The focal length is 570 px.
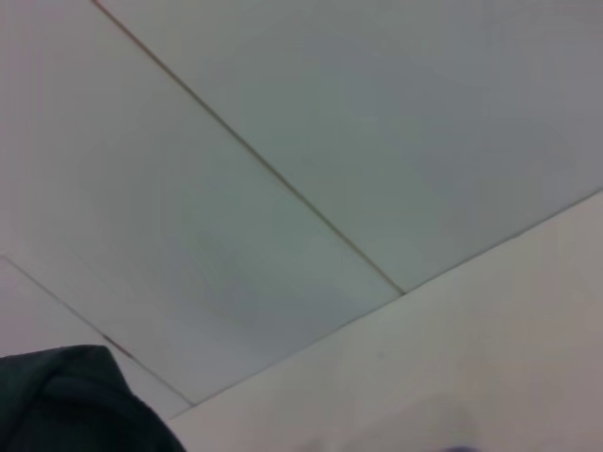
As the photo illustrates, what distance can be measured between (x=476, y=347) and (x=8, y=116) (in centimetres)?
45.0

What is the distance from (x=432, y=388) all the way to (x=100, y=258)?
392mm

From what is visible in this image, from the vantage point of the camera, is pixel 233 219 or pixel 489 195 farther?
pixel 233 219

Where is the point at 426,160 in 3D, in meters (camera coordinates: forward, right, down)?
(0.413, 0.086, -0.049)

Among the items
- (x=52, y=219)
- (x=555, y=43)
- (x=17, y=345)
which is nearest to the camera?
(x=555, y=43)

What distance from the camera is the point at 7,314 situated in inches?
29.09

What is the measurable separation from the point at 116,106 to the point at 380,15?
0.773ft

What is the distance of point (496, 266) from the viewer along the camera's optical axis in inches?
16.12

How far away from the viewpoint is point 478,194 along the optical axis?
1.362ft

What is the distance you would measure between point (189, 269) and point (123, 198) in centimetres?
9.3

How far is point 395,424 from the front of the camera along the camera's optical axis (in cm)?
35.9

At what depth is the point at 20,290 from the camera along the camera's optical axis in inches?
27.34

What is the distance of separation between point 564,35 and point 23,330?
708mm

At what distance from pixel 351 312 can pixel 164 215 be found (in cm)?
19.6

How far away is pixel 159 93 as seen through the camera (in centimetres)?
45.4

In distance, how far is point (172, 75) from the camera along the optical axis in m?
0.440

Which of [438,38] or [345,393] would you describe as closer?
[438,38]

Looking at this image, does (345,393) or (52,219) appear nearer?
(345,393)

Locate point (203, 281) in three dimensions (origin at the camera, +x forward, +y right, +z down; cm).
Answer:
(57.0, -10.5, 5.3)

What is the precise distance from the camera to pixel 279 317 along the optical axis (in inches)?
22.21

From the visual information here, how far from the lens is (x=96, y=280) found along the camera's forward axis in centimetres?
62.8

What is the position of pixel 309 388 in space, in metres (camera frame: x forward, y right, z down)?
(0.499, 0.001, 0.140)

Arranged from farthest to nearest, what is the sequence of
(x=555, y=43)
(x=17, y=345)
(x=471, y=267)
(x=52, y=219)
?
(x=17, y=345) → (x=52, y=219) → (x=471, y=267) → (x=555, y=43)
